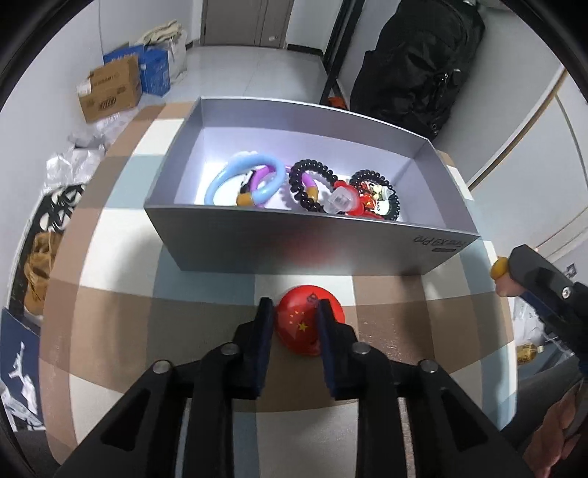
Prompt: Where along the depth axis is the spot at 415,226, counting from the camera?
Response: 0.094 metres.

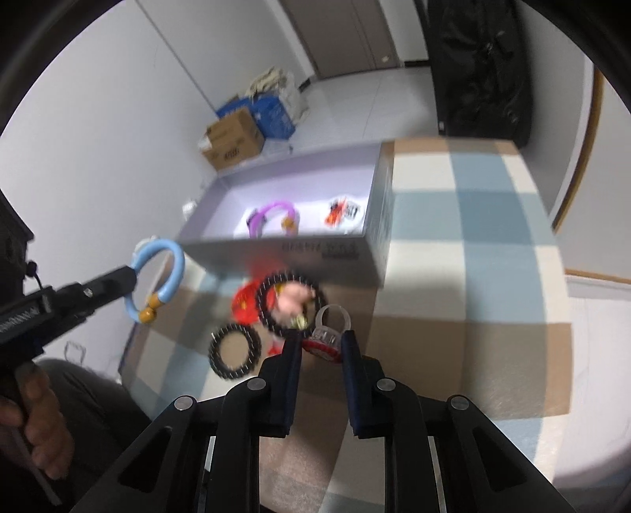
Prompt: Where along the depth axis is the spot at 264,478, counting from the camera?
Response: 0.123 metres.

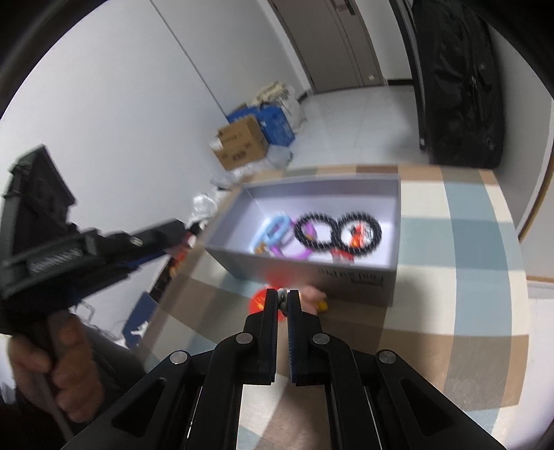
Prompt: Where along the depth axis is the spot at 257,212, counting from the camera?
Response: 0.282 metres.

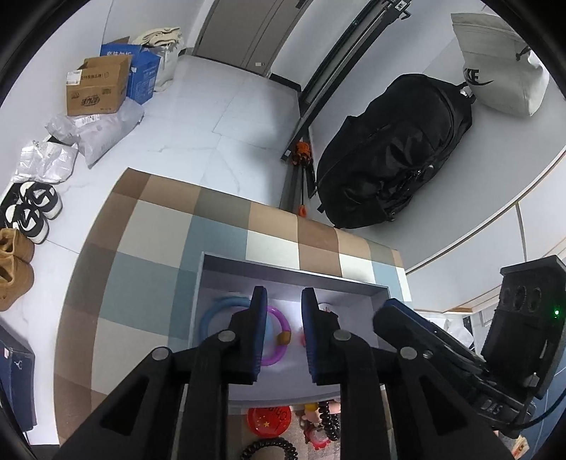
Prompt: Where along the depth axis is the spot at 304,219, counting from the camera?
Response: 0.292 metres.

